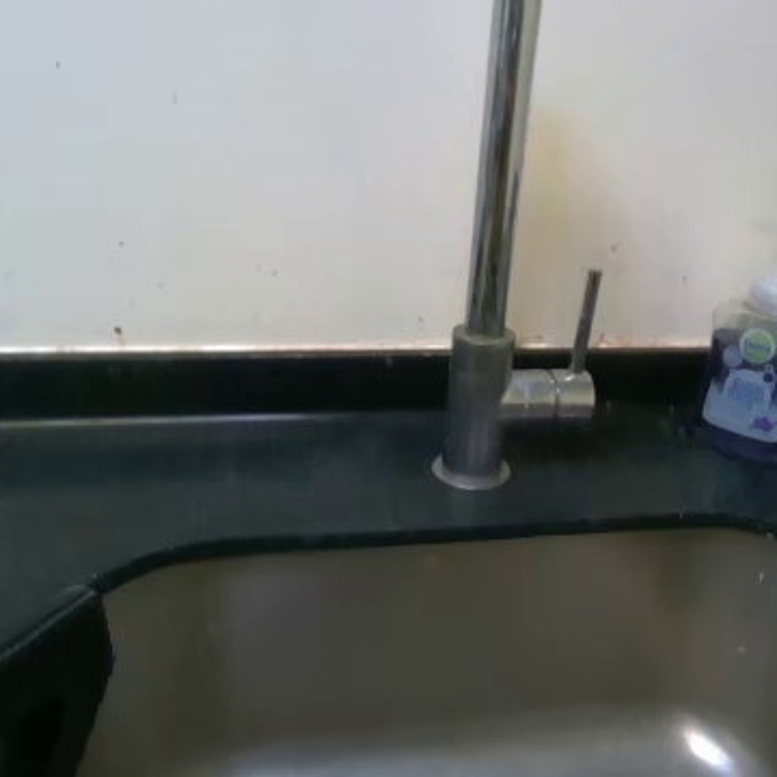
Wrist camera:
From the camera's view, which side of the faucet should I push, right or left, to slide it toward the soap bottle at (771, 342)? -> left
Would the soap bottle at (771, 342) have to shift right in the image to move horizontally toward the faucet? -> no
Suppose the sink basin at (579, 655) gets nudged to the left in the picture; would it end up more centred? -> yes
